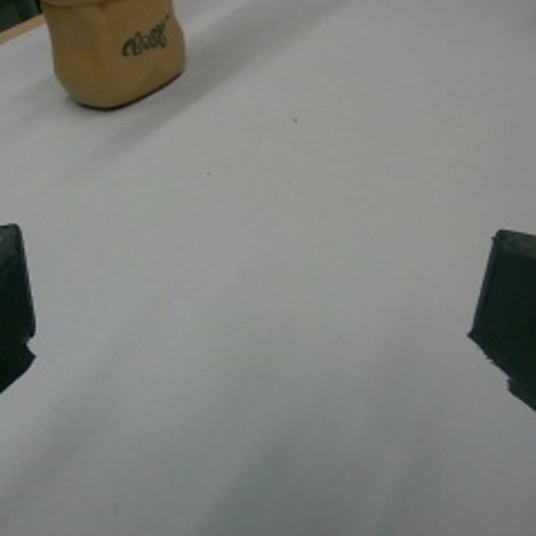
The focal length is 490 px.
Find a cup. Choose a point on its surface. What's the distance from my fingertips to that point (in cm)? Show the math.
Where the fingertips would meet: pixel (262, 276), depth ≈ 11.2 cm
Cup: pixel (115, 50), depth ≈ 27.3 cm
Forward = object depth - fingertip depth = 27.3 - 11.2 = 16.1 cm
Right of the fingertips ≈ -6.9 cm
Down from the fingertips ≈ -12.5 cm
Distance = √(forward² + right² + down²) = √(16.1² + (-6.9)² + (-12.5)²) = 21.5 cm
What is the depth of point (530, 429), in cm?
13.2
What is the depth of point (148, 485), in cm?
13.5
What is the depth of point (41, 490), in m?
0.139
